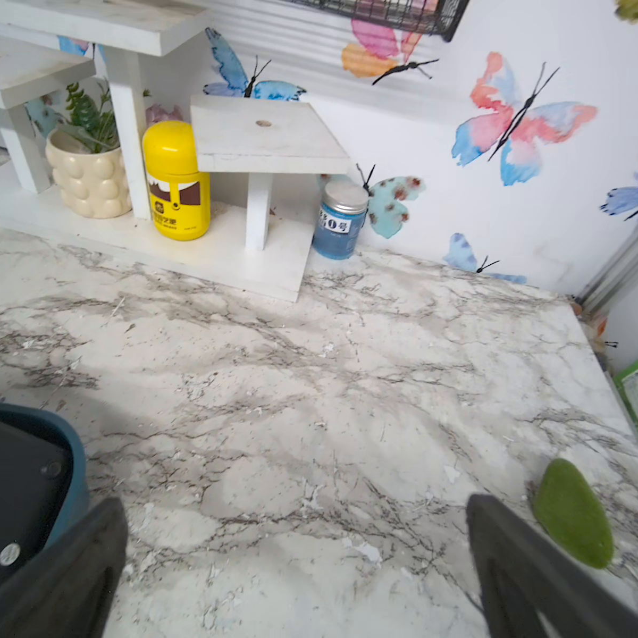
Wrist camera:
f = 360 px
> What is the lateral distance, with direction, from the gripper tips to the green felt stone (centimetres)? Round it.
23 centimeters to the right or so.
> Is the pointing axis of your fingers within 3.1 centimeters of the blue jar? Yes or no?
no
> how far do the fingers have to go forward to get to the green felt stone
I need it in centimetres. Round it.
Approx. 14 centimeters.
